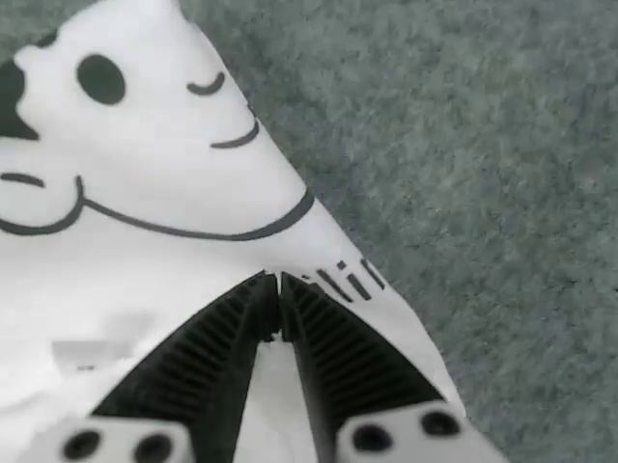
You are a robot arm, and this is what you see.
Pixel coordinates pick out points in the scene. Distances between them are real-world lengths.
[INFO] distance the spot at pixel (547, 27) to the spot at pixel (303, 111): 9.2 centimeters
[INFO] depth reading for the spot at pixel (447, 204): 16.1 centimeters
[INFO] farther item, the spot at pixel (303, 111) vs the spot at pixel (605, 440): the spot at pixel (605, 440)
